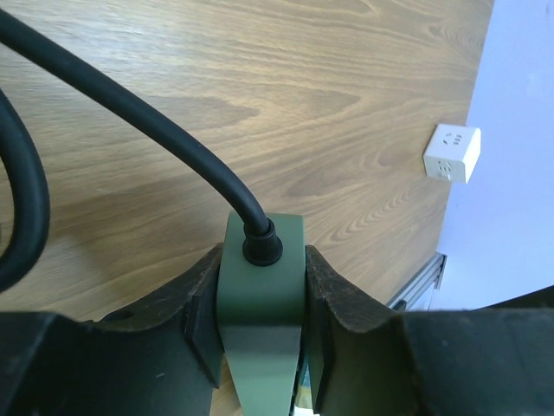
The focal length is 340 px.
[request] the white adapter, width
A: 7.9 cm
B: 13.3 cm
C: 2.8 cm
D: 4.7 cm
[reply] A
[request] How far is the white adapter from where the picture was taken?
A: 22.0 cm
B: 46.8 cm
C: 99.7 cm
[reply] B
